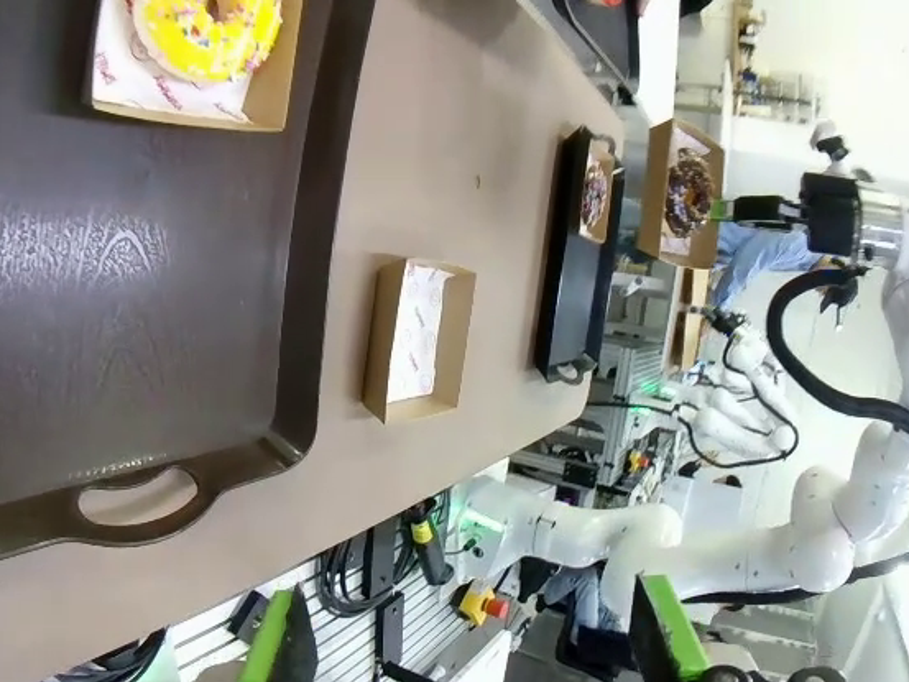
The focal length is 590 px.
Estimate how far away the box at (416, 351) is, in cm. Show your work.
Actual size ≈ 15.3 cm
Endpoints: (408, 419), (428, 259)
Size in the image = √((428 − 408)² + (419 − 259)²) = 161 px
Distance from the camera = focal length × actual size ÷ size in the image = 590 × 15.3 ÷ 161 = 56.1 cm
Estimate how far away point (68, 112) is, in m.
0.217
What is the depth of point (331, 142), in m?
0.372
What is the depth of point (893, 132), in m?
3.424
